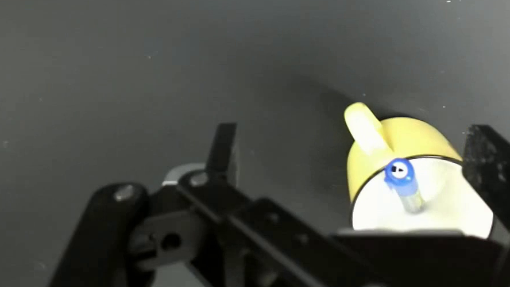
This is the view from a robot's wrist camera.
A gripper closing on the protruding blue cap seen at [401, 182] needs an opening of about 17 mm.
